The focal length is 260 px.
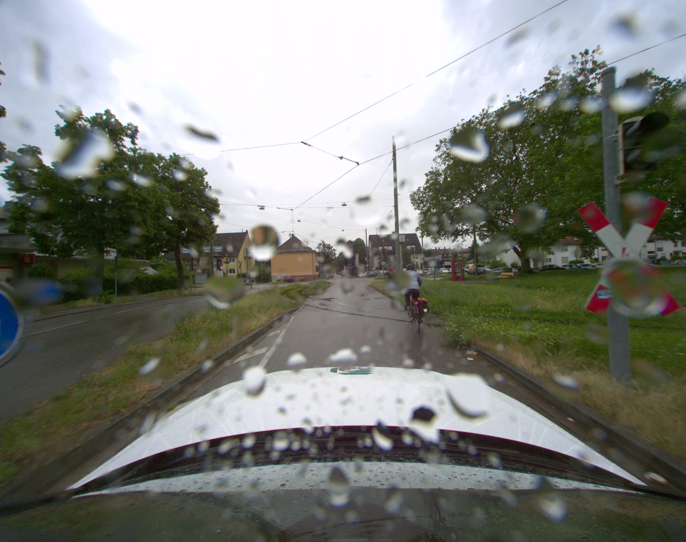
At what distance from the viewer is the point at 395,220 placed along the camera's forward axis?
19.4 m

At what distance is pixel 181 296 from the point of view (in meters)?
21.3

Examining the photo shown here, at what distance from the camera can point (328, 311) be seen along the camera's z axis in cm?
1007

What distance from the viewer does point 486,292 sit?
1007 centimetres

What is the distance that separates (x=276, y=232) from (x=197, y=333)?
18.9 m

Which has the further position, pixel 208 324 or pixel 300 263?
pixel 300 263

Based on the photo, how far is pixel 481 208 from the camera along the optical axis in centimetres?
2412

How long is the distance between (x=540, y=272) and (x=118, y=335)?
37.3m

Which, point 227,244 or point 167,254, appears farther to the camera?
point 227,244

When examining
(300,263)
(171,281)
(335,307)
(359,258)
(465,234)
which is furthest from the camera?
(359,258)

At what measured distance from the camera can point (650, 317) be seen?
5.88m

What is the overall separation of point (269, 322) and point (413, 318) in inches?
156

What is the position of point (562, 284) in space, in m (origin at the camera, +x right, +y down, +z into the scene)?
(11.81, 0.81, 14.12)

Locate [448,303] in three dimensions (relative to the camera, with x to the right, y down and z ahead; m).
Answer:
(3.58, 1.18, 9.11)

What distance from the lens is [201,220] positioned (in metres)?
21.5

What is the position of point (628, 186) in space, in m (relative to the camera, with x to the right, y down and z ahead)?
(13.29, -3.88, 12.13)

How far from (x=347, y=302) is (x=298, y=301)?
2.89 meters

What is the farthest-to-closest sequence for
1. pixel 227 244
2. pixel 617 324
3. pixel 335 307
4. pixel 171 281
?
pixel 227 244
pixel 171 281
pixel 335 307
pixel 617 324

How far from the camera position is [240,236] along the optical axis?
68.2 metres

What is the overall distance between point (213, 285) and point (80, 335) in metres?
27.6

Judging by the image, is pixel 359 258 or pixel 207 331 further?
pixel 359 258

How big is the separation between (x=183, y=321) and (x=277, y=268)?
5507 cm

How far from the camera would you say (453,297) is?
9101 millimetres
